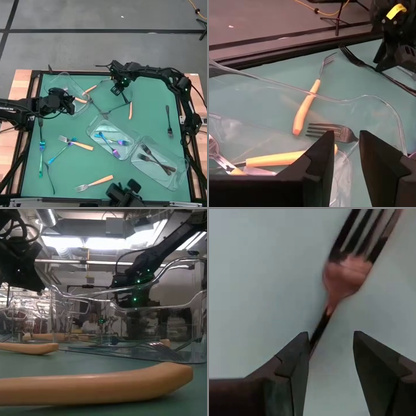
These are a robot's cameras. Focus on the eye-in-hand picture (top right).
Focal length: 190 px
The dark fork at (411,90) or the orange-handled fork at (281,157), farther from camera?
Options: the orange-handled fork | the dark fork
the dark fork
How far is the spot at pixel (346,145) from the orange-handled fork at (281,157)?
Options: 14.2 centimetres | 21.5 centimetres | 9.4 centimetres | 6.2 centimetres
9.4 centimetres
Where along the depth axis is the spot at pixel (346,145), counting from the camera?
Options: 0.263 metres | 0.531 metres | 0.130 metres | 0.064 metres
0.263 metres
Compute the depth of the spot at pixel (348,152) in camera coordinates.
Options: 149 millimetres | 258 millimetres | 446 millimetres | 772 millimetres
258 millimetres
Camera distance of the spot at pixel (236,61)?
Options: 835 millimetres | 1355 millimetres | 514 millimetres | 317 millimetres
317 millimetres
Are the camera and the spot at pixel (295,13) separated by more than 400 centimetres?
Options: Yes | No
No
